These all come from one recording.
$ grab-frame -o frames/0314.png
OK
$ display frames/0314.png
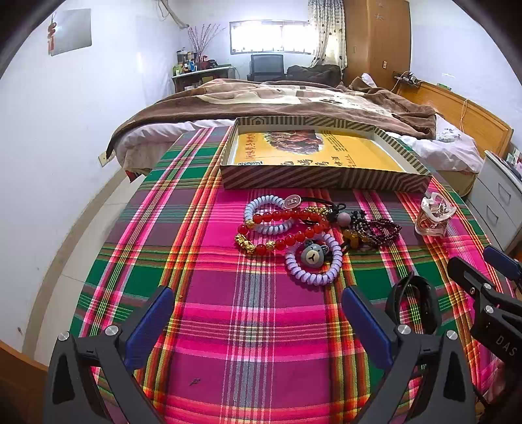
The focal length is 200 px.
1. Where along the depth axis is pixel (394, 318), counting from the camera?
around 11.6 centimetres
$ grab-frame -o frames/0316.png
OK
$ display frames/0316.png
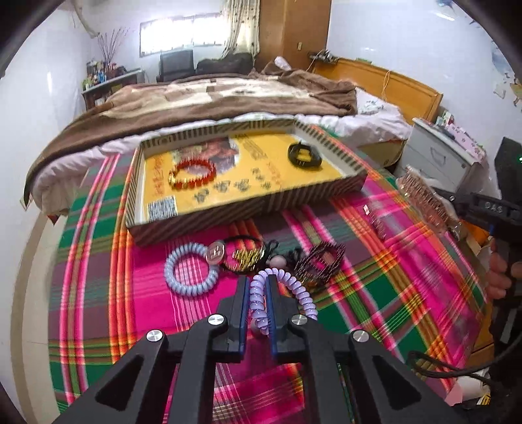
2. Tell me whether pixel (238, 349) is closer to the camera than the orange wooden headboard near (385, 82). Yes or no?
yes
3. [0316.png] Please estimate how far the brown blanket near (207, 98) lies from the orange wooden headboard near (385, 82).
around 135.6 centimetres
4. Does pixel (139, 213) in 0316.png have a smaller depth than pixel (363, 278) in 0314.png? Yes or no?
no
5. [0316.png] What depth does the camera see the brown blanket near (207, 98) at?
around 80.1 centimetres
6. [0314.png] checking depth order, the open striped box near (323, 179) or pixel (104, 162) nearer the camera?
the open striped box near (323, 179)
